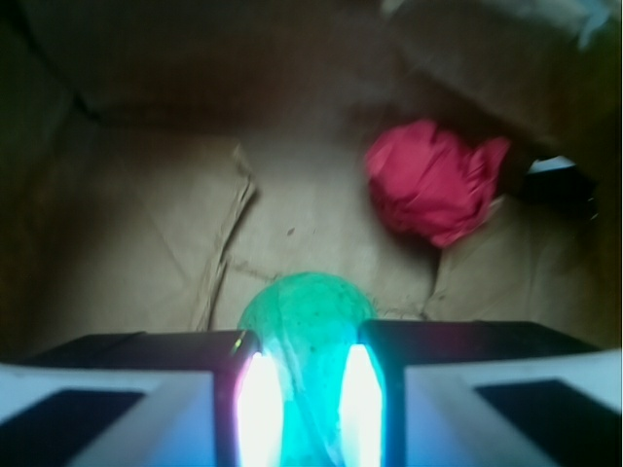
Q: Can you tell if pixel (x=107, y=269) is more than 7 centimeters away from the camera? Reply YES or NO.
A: YES
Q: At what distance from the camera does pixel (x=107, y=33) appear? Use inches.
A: around 4.7 inches
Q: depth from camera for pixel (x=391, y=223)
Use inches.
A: around 6.0 inches
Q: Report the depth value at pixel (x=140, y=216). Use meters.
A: around 0.159 meters
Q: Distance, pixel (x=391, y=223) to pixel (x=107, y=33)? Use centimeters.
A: around 14.6 centimeters
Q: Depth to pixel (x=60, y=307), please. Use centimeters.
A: around 14.6 centimeters
